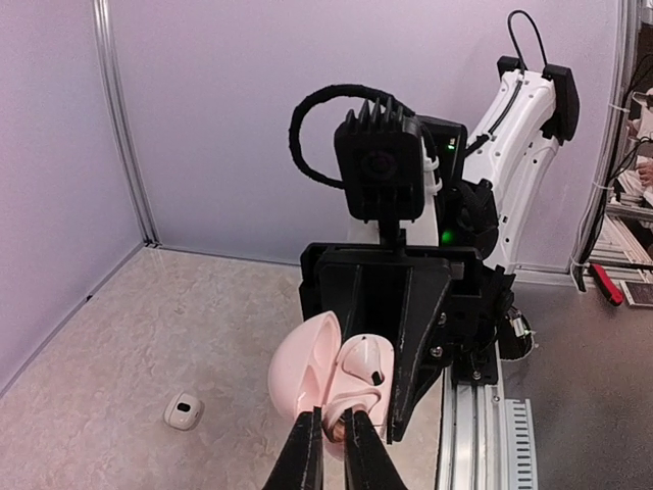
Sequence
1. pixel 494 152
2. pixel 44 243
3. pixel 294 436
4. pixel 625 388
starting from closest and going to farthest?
pixel 294 436 < pixel 494 152 < pixel 625 388 < pixel 44 243

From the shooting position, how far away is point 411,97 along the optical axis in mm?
569

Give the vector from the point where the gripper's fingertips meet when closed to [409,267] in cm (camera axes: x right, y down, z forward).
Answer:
(3.8, -4.0, 7.3)

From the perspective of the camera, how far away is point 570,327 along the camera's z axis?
524mm

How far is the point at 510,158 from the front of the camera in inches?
12.39

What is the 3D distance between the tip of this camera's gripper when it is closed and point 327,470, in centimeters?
35.4

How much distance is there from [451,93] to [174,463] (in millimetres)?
693

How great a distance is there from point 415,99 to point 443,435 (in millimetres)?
519

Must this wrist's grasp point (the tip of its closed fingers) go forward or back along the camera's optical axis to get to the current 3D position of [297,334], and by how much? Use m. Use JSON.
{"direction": "forward", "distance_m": 0.028}

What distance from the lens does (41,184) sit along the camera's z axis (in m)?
0.538

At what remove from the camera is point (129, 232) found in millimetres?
814

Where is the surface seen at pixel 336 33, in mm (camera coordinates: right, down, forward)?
(15, -360, 539)

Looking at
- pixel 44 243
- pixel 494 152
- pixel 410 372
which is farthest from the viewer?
pixel 44 243

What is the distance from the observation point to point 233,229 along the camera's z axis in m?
0.810

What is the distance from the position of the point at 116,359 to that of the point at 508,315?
0.674m

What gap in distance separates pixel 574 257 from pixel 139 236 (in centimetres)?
102.7

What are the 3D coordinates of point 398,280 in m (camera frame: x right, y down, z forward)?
(0.034, 0.016, 0.170)

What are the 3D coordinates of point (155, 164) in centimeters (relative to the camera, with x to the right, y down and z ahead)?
(-40.4, -19.0, 76.9)

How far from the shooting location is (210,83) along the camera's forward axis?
0.636 metres

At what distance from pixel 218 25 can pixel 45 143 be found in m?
0.409

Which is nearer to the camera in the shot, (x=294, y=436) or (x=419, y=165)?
(x=294, y=436)

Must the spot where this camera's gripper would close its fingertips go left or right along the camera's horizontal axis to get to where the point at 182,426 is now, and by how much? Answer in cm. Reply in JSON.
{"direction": "left", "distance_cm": 19.6}

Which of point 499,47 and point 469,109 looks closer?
point 499,47

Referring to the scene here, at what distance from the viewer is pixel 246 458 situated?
1.273ft

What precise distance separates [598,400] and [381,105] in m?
0.538

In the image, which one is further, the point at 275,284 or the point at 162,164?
the point at 162,164

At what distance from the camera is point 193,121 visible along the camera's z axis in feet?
2.263
